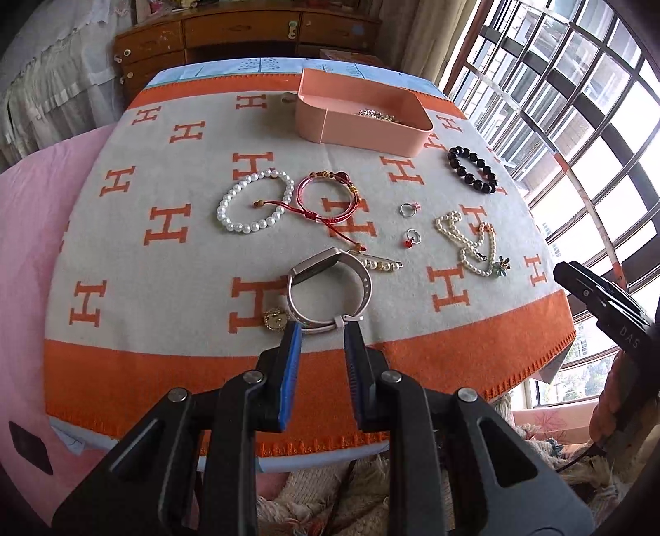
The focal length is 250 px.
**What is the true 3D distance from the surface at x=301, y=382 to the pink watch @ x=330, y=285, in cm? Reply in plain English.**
Roughly 8.2 cm.

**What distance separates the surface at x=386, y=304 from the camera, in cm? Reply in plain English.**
It's 20.8 cm away.

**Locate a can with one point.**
The camera can't see the can from here.

